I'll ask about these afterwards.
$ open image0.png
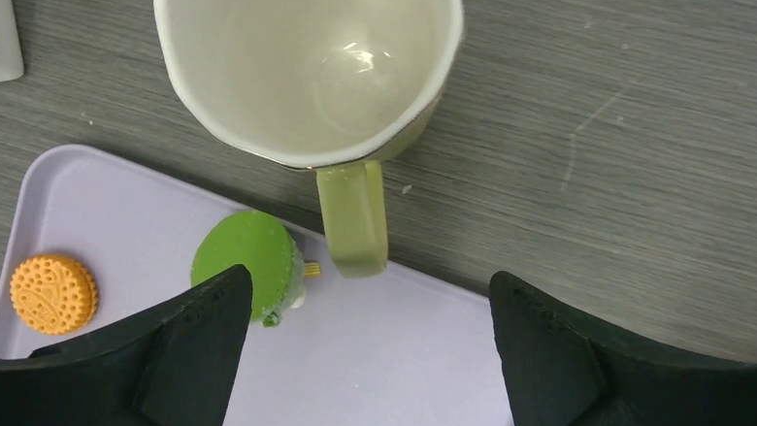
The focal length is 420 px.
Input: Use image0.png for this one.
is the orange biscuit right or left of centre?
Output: Left.
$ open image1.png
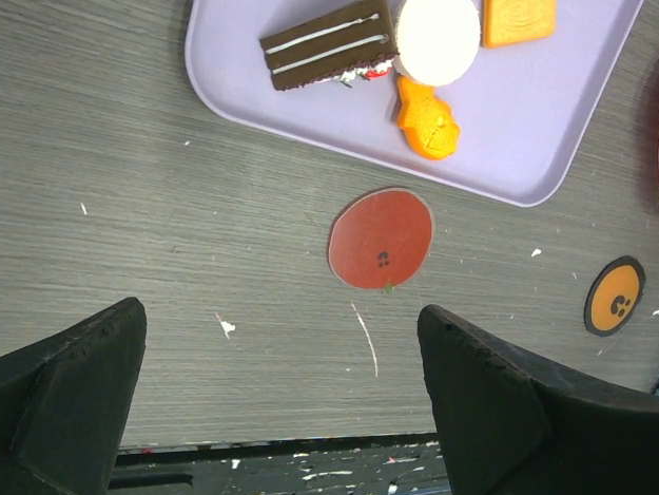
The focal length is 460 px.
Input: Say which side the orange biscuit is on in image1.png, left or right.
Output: Right.
